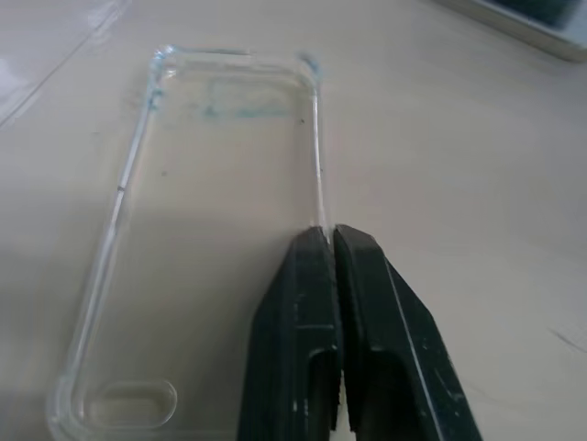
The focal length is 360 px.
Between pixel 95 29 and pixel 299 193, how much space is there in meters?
0.109

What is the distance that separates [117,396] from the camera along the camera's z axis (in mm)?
80

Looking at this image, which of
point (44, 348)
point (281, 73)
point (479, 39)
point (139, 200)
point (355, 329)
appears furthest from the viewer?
point (479, 39)

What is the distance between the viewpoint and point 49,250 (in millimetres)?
94

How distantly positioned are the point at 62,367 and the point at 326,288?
0.063 meters

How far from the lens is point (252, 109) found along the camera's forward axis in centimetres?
12.3

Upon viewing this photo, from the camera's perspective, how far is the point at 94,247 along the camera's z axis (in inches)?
3.74

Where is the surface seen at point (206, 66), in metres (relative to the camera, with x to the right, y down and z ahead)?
(-0.031, -0.056, 0.130)

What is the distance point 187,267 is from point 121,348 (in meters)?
0.024

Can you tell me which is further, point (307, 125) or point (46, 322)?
point (307, 125)

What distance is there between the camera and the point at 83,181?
105 millimetres

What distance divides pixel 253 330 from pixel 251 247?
0.115ft

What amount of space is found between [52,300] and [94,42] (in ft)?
0.337

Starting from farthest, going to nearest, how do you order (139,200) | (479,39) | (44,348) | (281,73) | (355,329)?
(479,39)
(281,73)
(139,200)
(44,348)
(355,329)

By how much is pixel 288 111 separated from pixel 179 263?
6.3 centimetres

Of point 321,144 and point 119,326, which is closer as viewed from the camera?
point 119,326

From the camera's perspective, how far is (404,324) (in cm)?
6.1

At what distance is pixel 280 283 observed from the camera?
0.072 m

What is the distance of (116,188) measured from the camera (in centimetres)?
10.5

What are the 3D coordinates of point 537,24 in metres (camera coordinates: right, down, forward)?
(0.111, -0.090, 0.162)

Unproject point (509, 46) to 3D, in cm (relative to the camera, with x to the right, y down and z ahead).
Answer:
(9.4, -7.7, 15.6)

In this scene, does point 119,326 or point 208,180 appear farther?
point 208,180

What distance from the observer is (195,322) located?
8.7 centimetres
